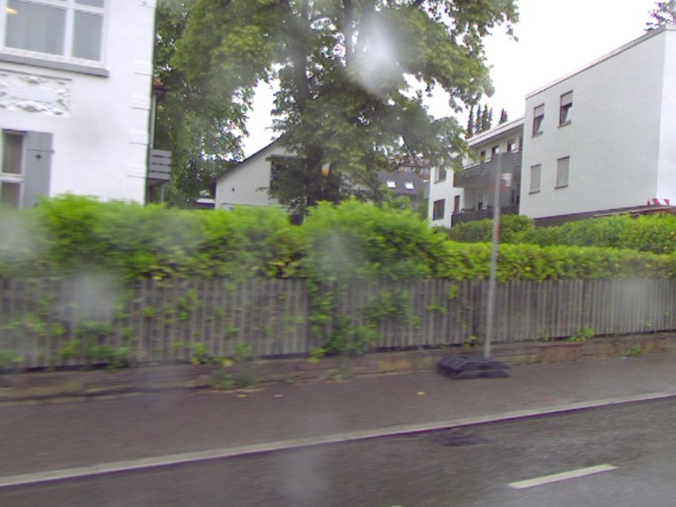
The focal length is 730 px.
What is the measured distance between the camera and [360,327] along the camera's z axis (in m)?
8.55

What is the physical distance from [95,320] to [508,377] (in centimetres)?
543

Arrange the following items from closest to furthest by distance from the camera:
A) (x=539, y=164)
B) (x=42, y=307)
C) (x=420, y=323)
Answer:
(x=42, y=307) → (x=420, y=323) → (x=539, y=164)

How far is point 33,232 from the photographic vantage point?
260 inches

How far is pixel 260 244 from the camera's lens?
313 inches

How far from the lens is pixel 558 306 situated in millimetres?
10649

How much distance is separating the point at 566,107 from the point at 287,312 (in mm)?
27274

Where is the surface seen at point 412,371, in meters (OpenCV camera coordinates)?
(0.89, 1.37, 8.81)

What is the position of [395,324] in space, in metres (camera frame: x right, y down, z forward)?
(0.69, 0.83, 8.92)

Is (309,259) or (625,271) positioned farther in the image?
(625,271)

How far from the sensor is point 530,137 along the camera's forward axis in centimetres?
3572

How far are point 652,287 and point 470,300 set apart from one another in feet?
13.1

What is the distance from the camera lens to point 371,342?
9.06 m

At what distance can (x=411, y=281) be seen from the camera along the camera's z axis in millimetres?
8994

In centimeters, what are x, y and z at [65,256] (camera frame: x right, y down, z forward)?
(-256, 3, 673)

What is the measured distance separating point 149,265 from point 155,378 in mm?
1085

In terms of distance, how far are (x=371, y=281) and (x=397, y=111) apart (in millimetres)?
19188

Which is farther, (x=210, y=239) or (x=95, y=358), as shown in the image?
(x=210, y=239)

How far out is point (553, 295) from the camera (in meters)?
10.5

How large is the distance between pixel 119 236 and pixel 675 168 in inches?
938

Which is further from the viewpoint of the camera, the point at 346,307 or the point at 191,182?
the point at 191,182

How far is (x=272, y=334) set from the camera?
798cm

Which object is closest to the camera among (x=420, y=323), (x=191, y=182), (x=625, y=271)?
(x=420, y=323)
